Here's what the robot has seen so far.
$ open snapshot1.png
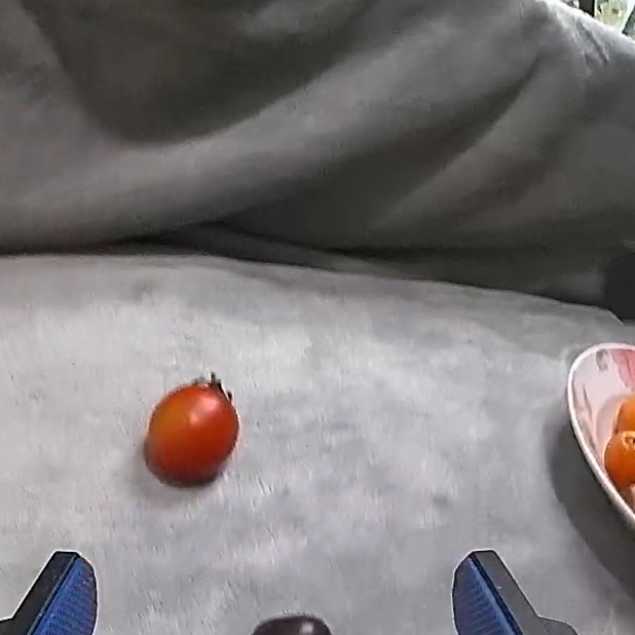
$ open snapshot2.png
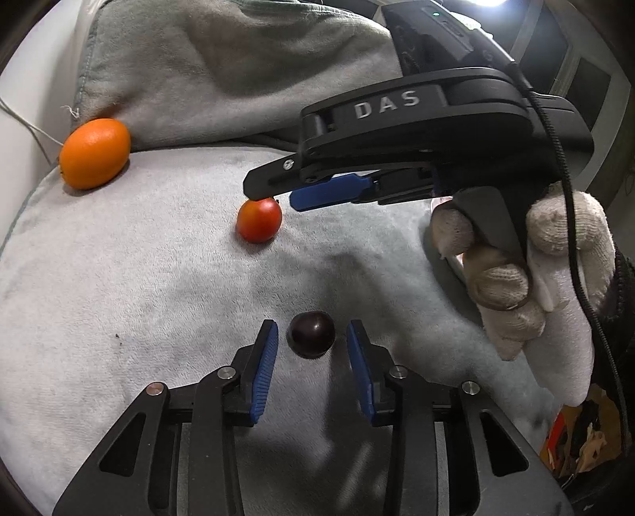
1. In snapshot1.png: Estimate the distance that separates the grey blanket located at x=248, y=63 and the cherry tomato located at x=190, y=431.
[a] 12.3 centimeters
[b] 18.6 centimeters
b
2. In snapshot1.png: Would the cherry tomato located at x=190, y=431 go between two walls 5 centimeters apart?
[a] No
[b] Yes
b
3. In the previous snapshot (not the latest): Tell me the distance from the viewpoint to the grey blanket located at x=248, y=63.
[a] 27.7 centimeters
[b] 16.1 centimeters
a
